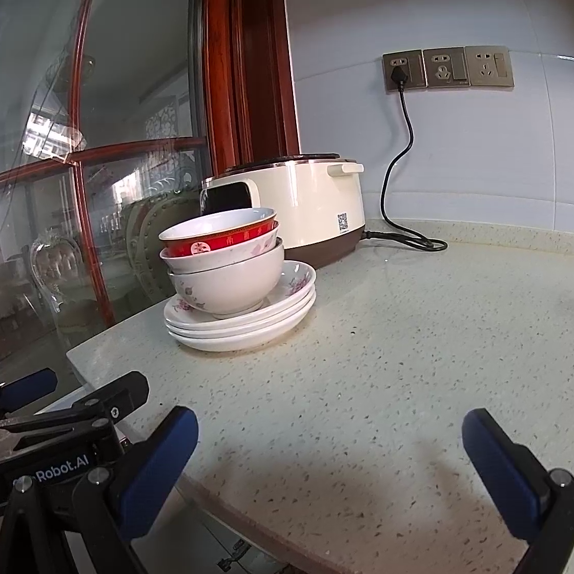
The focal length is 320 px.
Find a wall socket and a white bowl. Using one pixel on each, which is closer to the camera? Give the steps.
Wall socket: pixel (409, 61), depth ≈ 43.0 cm
White bowl: pixel (236, 287), depth ≈ 25.8 cm
Depths: 25.8 < 43.0
Closer to the camera: white bowl
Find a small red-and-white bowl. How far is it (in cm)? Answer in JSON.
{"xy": [233, 232], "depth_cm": 23.6}
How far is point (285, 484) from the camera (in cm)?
14.9
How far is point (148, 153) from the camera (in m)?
0.476
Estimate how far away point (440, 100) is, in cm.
45.4
